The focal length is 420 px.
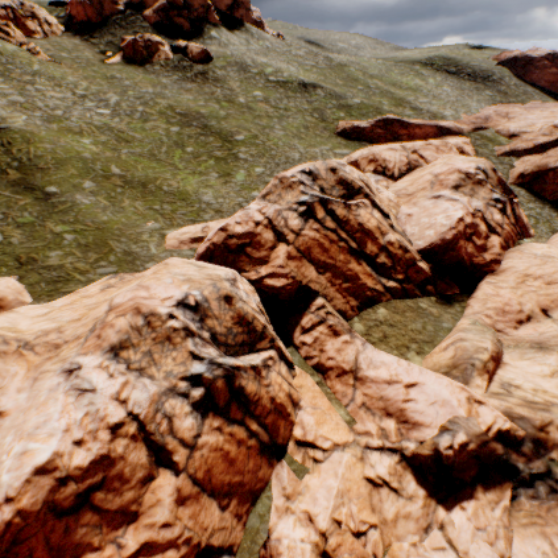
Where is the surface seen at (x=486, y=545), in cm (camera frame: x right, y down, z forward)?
(874, 1120, 1698)

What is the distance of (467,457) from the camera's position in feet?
63.4

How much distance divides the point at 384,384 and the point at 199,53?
56.3m

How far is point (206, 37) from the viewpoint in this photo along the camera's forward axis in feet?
220

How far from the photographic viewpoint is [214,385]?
58.8ft

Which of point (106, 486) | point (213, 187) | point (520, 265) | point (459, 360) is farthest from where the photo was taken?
point (213, 187)

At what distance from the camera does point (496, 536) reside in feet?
57.6

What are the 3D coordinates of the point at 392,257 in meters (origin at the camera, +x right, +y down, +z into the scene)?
(8.45, -1.55, 30.65)

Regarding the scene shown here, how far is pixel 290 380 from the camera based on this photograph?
2344cm

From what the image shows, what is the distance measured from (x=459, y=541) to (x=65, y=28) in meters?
81.1

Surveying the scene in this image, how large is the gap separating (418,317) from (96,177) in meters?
28.7

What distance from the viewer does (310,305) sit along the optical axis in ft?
89.6

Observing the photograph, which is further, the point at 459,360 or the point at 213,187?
the point at 213,187

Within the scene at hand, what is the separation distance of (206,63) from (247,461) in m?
58.6

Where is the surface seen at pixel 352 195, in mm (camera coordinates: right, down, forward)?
(5772, -6377, 32228)

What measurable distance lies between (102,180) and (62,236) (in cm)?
804

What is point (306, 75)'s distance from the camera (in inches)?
2624

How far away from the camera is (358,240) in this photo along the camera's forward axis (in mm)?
29864

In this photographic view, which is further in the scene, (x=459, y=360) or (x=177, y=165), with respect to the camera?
(x=177, y=165)

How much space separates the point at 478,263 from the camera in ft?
107

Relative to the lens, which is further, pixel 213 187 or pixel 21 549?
pixel 213 187

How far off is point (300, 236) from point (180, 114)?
101 ft

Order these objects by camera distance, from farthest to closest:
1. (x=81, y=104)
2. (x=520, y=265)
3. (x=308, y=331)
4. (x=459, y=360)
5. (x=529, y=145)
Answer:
(x=529, y=145) > (x=81, y=104) > (x=520, y=265) > (x=308, y=331) > (x=459, y=360)
